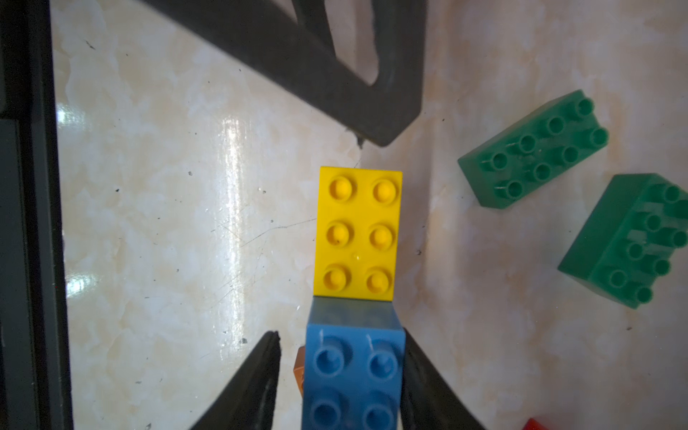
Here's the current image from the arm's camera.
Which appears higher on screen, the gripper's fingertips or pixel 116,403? the gripper's fingertips
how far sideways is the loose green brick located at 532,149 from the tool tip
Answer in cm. right by 10
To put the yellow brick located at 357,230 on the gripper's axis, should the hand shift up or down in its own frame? up
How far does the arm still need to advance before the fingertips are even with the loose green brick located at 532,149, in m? 0.06
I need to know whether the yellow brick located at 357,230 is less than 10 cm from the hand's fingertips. yes
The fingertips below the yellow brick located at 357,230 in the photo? yes
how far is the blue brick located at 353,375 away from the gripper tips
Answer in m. 0.02
